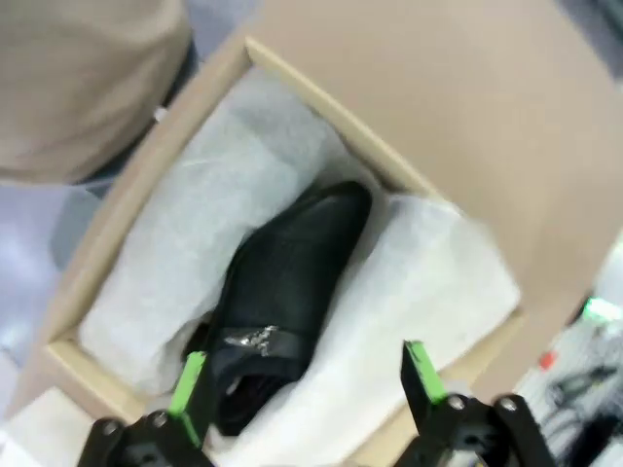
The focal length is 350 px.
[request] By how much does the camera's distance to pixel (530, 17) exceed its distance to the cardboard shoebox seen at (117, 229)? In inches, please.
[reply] Around 3.7in
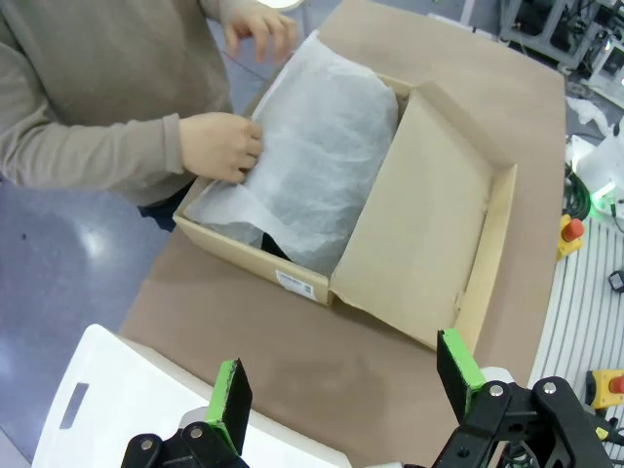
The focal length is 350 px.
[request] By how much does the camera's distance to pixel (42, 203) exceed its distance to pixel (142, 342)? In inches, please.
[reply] Around 46.7in
